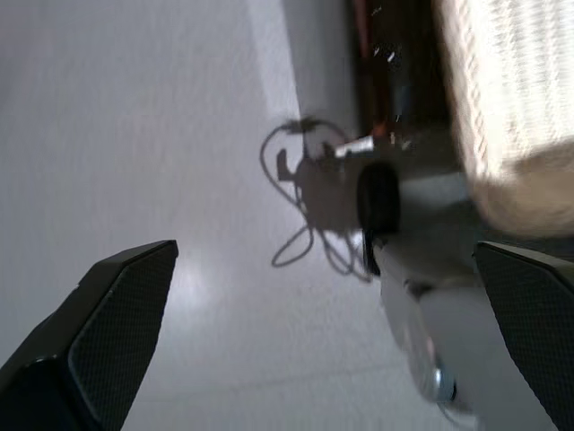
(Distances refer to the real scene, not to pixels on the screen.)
distance the spot at pixel <442, 155> to the spot at pixel <158, 123> ... 18.4 inches.
distance from the spot at pixel <188, 153> to the spot at pixel <53, 324> ... 21.7 inches.
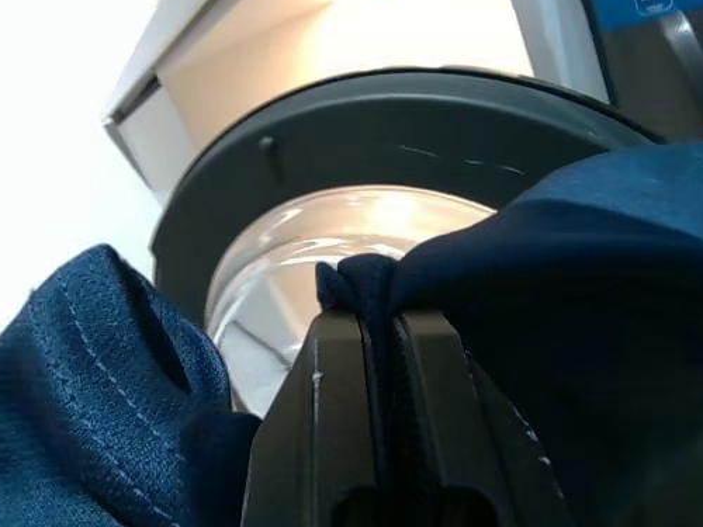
distance the spot at pixel <682, 89> to the spot at pixel <2, 97> ... 58.3 inches.
distance from the spot at pixel <78, 79> to the spot at pixel <117, 18> ... 7.6 inches.
